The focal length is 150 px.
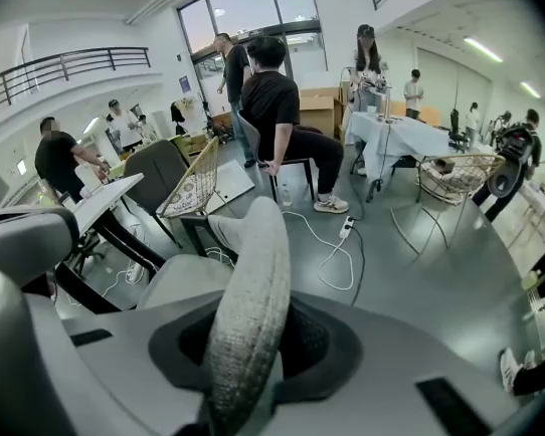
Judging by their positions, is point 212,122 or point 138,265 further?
point 212,122

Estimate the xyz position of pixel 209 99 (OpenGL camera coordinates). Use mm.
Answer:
(-1772, 3492, -3521)

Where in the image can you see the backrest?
(258, 259)

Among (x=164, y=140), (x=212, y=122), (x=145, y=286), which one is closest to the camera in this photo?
(x=164, y=140)

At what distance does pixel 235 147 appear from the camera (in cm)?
318.7

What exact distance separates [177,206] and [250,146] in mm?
684

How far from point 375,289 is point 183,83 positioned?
5668 millimetres

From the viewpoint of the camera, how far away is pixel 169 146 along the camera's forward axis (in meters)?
0.75

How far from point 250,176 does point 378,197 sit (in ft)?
4.84

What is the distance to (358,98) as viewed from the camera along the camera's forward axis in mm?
1231

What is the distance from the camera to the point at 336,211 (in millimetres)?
1180

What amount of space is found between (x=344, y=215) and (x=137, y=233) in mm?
2279

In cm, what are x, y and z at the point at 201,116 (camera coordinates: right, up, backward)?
(-194.7, 290.3, -349.5)

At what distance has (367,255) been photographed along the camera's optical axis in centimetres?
89.7

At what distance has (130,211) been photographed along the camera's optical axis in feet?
6.19

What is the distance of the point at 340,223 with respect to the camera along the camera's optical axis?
43.98 inches

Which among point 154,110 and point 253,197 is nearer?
point 253,197

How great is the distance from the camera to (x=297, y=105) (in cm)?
80.6
